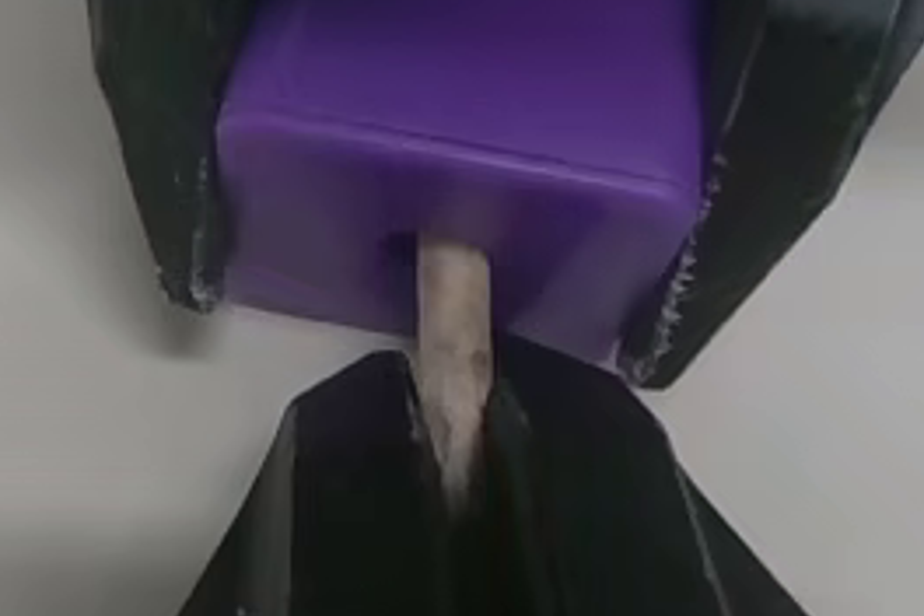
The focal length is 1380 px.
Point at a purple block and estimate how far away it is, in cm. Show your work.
Position in the image: (470, 57)
Edge pixels: (249, 30), (698, 107)
Size in the image = sqrt((698 - 249)^2 + (107 - 30)^2) = 456 px
Real size ≈ 2.7 cm
Distance = focal length * real size / size in the image = 1380 * 2.7 / 456 = 8.2 cm
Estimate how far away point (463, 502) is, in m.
0.081
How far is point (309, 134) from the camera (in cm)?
8.1
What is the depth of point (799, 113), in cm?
7.7
